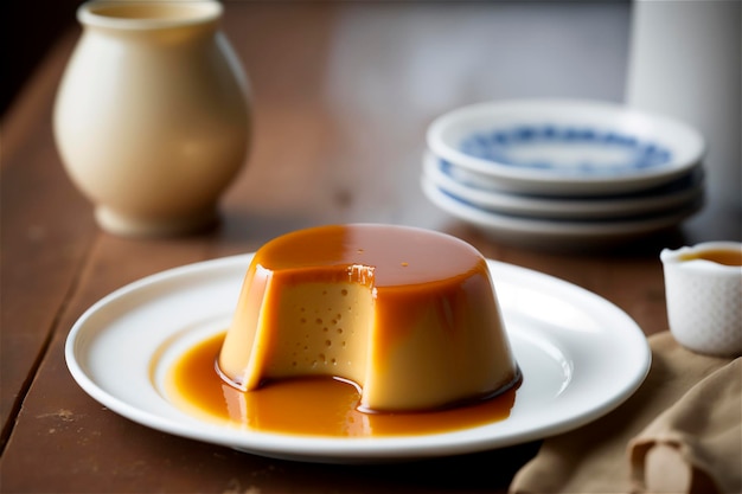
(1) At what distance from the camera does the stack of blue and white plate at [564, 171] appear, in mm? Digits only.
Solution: 955
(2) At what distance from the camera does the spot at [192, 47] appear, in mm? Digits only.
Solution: 920
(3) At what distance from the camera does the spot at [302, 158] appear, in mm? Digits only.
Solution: 1086
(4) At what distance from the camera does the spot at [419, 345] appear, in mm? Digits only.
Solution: 697
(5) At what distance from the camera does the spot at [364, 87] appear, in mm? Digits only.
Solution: 1246
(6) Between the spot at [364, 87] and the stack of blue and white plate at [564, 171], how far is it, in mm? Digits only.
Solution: 317
